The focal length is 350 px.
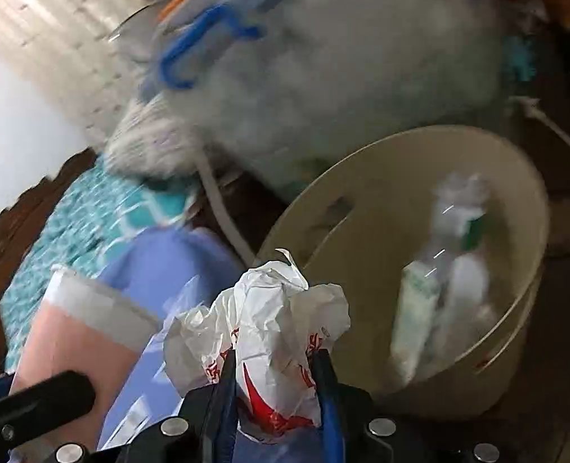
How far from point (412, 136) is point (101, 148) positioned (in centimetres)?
249.5

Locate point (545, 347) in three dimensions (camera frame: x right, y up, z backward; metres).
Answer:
(0.269, -0.106, -0.265)

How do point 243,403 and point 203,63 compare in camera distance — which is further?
point 203,63

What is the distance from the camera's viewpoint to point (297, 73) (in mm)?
337

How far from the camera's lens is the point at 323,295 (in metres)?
0.125

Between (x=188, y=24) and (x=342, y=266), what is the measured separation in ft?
0.975

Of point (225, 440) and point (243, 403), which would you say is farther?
point (243, 403)

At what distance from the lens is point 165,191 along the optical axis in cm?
74.2

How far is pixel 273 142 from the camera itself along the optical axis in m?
0.462

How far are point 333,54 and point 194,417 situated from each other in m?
0.318

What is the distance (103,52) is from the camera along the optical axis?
4.493 ft

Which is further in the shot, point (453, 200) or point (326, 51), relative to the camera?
point (326, 51)

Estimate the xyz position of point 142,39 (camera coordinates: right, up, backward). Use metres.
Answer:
(-0.191, 0.275, -0.399)

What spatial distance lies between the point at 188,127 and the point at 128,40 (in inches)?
7.64

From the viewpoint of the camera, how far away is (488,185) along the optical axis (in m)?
0.225

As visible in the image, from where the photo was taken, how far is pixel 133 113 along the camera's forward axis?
24.97 inches

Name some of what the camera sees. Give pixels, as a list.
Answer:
- beige round bin (523, 268)

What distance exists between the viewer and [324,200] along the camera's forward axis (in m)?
0.313
